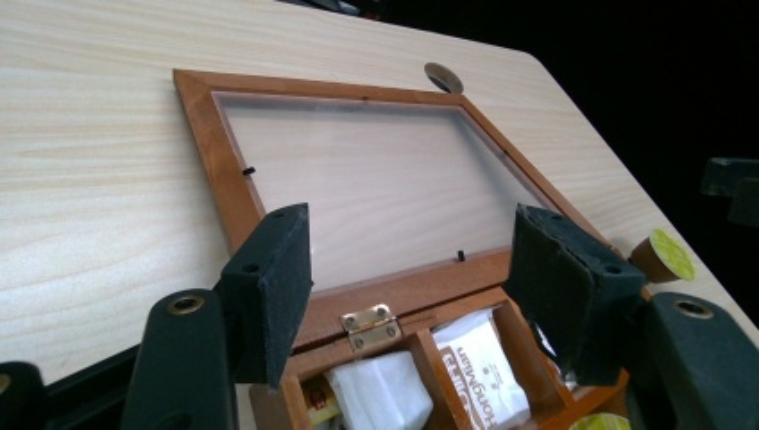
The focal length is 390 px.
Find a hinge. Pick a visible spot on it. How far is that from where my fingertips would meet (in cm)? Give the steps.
Where the fingertips would meet: pixel (412, 241), depth ≈ 11.4 cm
Hinge: pixel (369, 325), depth ≈ 16.2 cm
Ahead = object depth - fingertip depth = 16.2 - 11.4 = 4.8 cm
Right of the fingertips ≈ -1.4 cm
Down from the fingertips ≈ 3.8 cm
Straight-line distance = √(ahead² + right² + down²) = √(4.8² + (-1.4)² + 3.8²) = 6.3 cm
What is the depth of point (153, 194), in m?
0.20
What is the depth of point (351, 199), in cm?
26.4
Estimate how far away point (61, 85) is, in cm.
21.5
